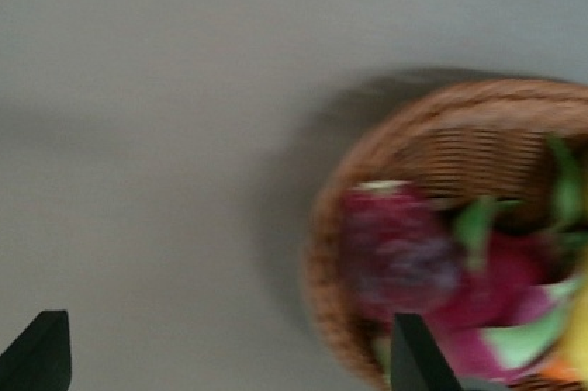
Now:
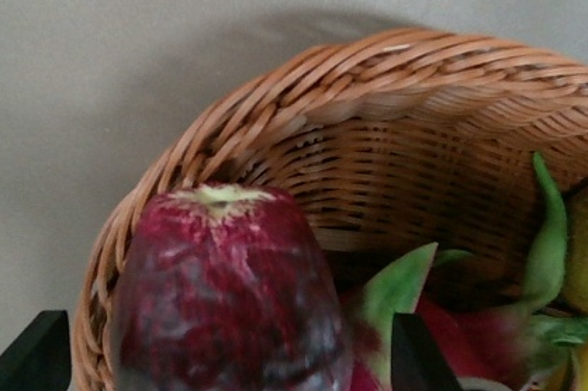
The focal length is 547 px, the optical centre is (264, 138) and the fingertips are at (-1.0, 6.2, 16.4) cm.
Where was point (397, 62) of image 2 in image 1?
[452, 101]
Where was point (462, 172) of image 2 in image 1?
[505, 152]
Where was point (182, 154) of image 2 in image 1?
[346, 168]
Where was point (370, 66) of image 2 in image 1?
[438, 105]
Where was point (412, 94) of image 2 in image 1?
[465, 114]
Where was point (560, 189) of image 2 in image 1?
[570, 152]
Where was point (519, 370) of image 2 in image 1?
[553, 265]
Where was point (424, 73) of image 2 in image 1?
[469, 105]
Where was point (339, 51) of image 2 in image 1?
[418, 101]
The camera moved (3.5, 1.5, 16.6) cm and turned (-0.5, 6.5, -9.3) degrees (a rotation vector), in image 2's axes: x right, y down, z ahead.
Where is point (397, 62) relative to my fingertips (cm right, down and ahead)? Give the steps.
Same point in image 1: (452, 101)
Lens distortion: small
Without the rotation = (452, 101) rotated by (0.5, -6.5, 9.3) degrees = (389, 122)
Disparity in y = 122 - 62 = 60 px
Pixels from centre = 122 - 138 = -16 px
Depth = (focal length * move down - pixels from centre * move ahead) / disparity = (547 * 1.5 - (-16) * 16.6) / 60 = (820.5 - (-265.6)) / 60 = 1086.1 / 60 = 18.1 cm
Right of the camera = (x - centre x) * depth / focal length = (397 - 264) * 18.1 / 547 = 4.4 cm
Down from the camera = (y - centre y) * depth / focal length = (62 - 138) * 18.1 / 547 = -2.5 cm
Offset = (right, down, depth) - fingertips = (4.4, -2.5, 18.1) - (-1.0, 6.2, 16.4) = (5.4, -8.7, 1.7) cm
Would closing now pinch that exact spot? no
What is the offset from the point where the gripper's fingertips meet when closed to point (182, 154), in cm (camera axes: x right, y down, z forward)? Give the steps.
Same point in image 1: (346, 168)
Lens distortion: small
Without the rotation = (346, 168) rotated by (0.5, -6.5, 9.3) degrees = (278, 171)
Disparity in x = 278 - 182 = 96 px
Pixels from centre = 278 - 264 = 14 px
Depth = (focal length * move right - pixels from centre * move ahead) / disparity = (547 * 3.5 - 14 * 16.6) / 96 = (1914.5 - 232.4) / 96 = 1682.1 / 96 = 17.5 cm
Right of the camera = (x - centre x) * depth / focal length = (182 - 264) * 17.5 / 547 = -2.6 cm
Down from the camera = (y - centre y) * depth / focal length = (154 - 138) * 17.5 / 547 = 0.5 cm
Offset = (right, down, depth) - fingertips = (-2.6, 0.5, 17.5) - (-1.0, 6.2, 16.4) = (-1.6, -5.7, 1.1) cm
Would closing now pinch that exact spot? no
